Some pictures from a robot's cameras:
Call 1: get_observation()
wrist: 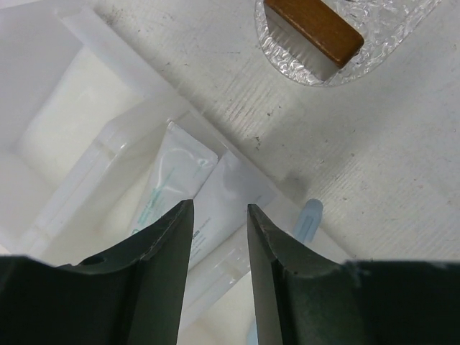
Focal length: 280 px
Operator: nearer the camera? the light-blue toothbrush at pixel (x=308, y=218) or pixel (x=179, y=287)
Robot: Pixel (x=179, y=287) is closer to the camera.
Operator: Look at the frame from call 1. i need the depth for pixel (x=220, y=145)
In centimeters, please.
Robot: Depth: 22.5 cm.
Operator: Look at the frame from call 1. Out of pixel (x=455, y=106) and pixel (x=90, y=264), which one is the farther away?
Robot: Pixel (x=455, y=106), by depth.
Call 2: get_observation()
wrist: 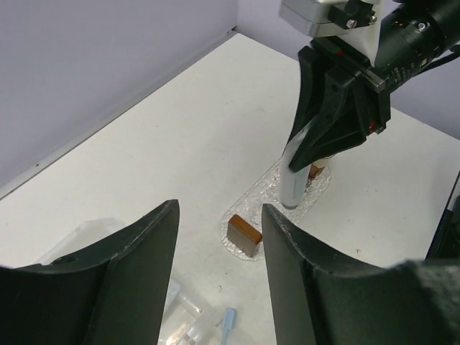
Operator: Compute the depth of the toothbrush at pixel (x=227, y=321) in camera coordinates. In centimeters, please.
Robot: Somewhere near 40.0 cm.
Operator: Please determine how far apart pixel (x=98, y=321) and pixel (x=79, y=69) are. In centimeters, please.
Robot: It's about 62.2 cm.
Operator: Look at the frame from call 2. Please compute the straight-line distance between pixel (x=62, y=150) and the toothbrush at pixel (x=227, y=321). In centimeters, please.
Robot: That's roughly 49.8 cm.
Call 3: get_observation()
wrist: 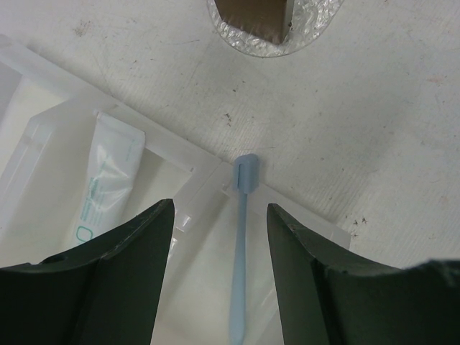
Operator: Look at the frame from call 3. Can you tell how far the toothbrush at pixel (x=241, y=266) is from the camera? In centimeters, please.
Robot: Close to 26.5 cm.
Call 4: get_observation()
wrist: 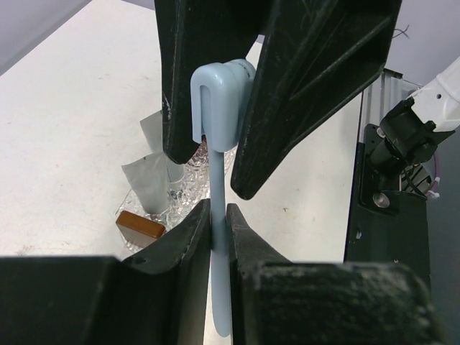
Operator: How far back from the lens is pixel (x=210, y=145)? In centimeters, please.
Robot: Approximately 10.4 cm.
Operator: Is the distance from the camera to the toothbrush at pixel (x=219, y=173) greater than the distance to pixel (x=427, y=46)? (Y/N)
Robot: N
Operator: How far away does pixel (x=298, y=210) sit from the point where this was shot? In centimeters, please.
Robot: 47.0 cm.
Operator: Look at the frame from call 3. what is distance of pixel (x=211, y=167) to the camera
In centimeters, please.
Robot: Roughly 22.6 cm from the viewpoint.
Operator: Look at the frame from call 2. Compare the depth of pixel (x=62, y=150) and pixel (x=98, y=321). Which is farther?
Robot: Pixel (x=62, y=150) is the farther one.
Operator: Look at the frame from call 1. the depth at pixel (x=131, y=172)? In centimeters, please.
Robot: Close to 24.9 cm.
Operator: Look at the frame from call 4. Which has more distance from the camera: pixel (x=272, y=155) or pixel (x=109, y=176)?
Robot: It's pixel (x=109, y=176).
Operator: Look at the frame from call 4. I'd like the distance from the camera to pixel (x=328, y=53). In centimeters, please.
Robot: I'd say 9.4 cm.
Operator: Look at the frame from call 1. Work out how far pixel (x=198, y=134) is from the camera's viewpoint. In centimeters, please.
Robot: 22.5 cm or so.
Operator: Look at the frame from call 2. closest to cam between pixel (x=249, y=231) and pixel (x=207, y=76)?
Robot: Going with pixel (x=249, y=231).
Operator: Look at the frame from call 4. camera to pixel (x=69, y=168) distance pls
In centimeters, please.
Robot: About 45.9 cm.
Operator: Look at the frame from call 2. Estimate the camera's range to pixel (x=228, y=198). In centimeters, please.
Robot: 57.0 cm or so.
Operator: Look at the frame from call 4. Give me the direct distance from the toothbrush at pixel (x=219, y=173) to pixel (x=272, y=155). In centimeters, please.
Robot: It's about 2.4 cm.
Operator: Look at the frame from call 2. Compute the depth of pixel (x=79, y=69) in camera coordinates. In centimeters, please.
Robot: 56.6 cm or so.
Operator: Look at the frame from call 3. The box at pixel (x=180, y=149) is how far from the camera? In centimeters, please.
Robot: 23.2 cm or so.
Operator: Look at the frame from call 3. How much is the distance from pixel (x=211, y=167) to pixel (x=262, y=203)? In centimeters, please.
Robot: Looks like 4.9 cm.
